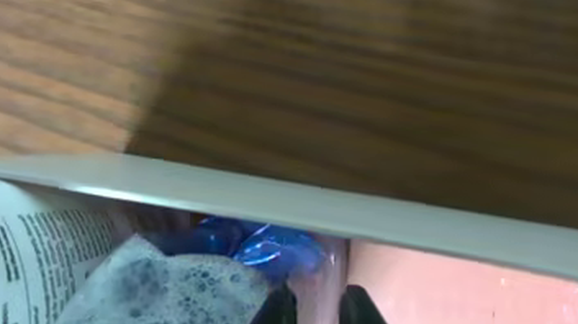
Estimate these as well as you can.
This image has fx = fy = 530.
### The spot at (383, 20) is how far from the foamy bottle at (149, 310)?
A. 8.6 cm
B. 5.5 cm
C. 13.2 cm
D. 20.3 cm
C

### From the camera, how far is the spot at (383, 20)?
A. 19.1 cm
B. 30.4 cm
A

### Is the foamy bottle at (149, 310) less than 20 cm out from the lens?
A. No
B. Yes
B

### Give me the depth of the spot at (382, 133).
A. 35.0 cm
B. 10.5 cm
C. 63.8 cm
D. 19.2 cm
D

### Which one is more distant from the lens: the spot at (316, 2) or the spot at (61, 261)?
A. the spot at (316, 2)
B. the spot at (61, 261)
A

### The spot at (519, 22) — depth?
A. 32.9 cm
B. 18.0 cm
B

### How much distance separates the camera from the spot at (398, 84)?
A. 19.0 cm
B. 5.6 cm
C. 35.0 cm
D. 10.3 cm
A

